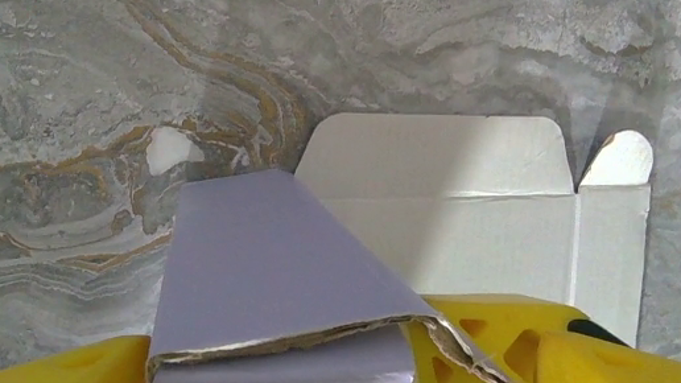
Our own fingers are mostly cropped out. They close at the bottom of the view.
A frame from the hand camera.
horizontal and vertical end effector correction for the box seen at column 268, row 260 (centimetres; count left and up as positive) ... 1.6, 0.8
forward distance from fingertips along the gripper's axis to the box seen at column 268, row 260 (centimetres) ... 2.0
